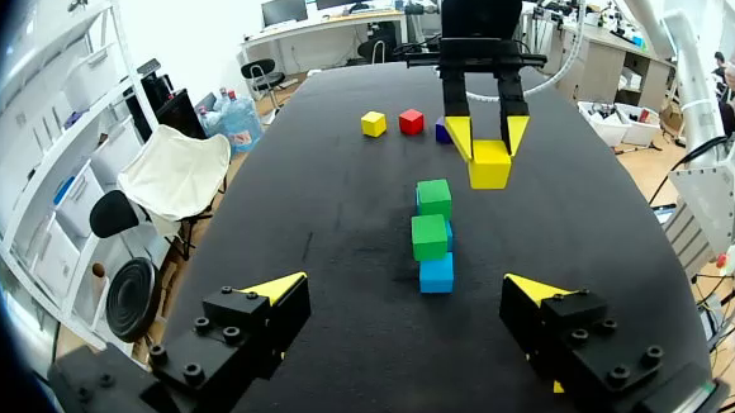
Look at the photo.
In the real world, how wide is the green cube seen at (x=430, y=232)? (Unit: mm) Roughly is fine.

30

How much jaw opening does the bright blue cube seen at (x=435, y=270) require? (Unit: mm) Roughly is fine.

30

How much distance lies between the yellow cube seen at (x=488, y=169) and the red cube seen at (x=412, y=120), point to point? (Unit: mm) Roughly is fine.

243

As seen in the photo, which lies farther from the camera: the red cube seen at (x=412, y=120) or the yellow cube seen at (x=488, y=169)?

red cube

What's the depth of the green cube seen at (x=430, y=232) in this frame? (Unit: mm) Roughly is fine.

232

